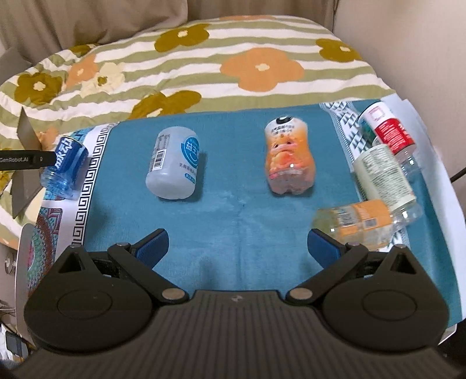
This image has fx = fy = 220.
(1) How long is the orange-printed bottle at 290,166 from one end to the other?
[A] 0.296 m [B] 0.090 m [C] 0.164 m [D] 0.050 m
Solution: B
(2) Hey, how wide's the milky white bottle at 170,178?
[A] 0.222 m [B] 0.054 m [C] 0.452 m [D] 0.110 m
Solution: B
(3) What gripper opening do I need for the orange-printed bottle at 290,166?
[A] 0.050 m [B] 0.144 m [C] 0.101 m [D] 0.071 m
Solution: A
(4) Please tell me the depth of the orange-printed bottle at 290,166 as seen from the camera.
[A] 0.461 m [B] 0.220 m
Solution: B
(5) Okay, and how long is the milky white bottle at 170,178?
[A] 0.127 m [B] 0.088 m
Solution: B
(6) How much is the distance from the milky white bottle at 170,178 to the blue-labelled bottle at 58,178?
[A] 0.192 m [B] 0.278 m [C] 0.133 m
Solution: A
